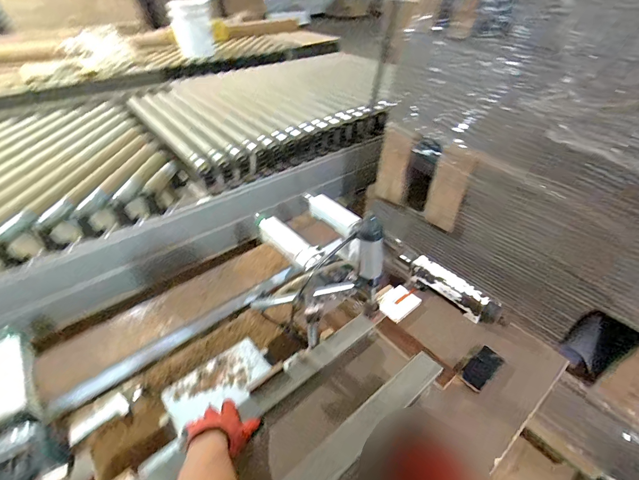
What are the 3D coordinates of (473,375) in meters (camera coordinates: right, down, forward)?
(0.324, 0.285, 0.709)

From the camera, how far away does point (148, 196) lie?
1.26 m

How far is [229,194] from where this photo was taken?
4.701 feet

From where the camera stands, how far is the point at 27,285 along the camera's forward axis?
112.4 centimetres

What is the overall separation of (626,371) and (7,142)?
2593 mm

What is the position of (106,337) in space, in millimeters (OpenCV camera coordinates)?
(-526, 240, 833)

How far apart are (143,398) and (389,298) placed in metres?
0.73

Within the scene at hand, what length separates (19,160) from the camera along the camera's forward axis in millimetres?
1536

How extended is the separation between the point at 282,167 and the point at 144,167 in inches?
22.70

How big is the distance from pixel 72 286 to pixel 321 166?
1.14 metres

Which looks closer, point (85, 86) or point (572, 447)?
point (572, 447)

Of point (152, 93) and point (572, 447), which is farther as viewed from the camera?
point (152, 93)

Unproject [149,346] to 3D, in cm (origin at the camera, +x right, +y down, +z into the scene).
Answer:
(-44.1, 27.7, 87.5)

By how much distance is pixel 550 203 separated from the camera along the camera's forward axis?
96.5 cm

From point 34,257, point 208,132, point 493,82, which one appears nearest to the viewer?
point 493,82

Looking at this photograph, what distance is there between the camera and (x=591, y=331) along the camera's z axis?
41.34 inches

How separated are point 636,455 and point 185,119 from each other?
2.21m

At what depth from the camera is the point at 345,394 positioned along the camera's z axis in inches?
27.12

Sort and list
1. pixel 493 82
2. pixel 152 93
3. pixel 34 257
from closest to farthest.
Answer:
1. pixel 493 82
2. pixel 34 257
3. pixel 152 93

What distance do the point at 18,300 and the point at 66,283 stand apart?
0.14 metres

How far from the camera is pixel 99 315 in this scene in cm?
132.0

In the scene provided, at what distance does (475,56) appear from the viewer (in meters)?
0.92

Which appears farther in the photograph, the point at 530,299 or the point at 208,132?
the point at 208,132
